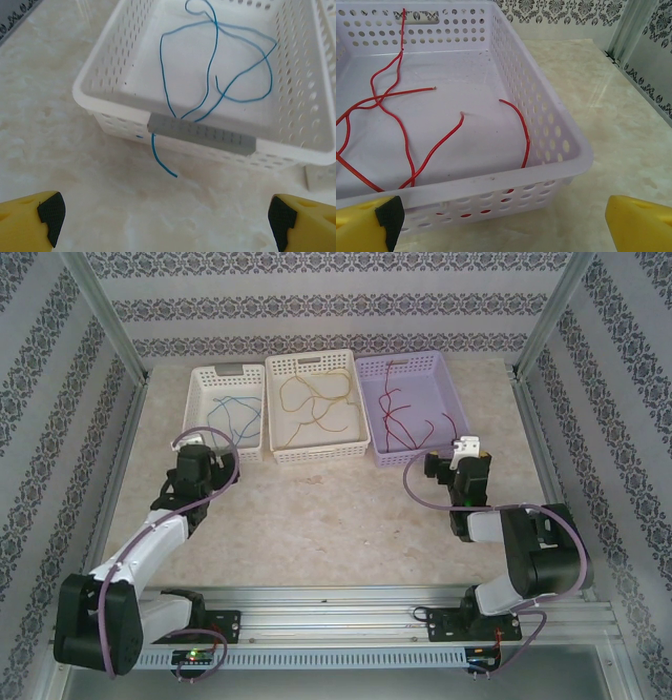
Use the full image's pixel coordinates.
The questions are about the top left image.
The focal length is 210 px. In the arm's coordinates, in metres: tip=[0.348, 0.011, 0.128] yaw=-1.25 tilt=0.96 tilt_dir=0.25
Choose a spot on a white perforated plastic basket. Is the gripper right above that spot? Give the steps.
White perforated plastic basket: pixel (105, 79)
Spot straight below the gripper: (152, 222)
Error right in the picture ≈ -0.054 m
Error up in the picture ≈ 0.125 m
Picture right, in the arm's axes = (cos(yaw), sin(yaw)) = (cos(-1.25), sin(-1.25)) = (0.315, -0.949)
Picture up, in the arm's axes = (-sin(yaw), cos(yaw)) = (0.949, 0.315)
Move = error right × picture right + error up × picture up = -0.054 × (0.315, -0.949) + 0.125 × (0.949, 0.315) = (0.102, 0.091) m
Goal = tip + move = (0.348, 0.011) + (0.102, 0.091) = (0.450, 0.102) m
Distance to move = √(0.102² + 0.091²) = 0.137 m
Lined up (within 0.02 m)? 0.137 ≥ 0.02, so no
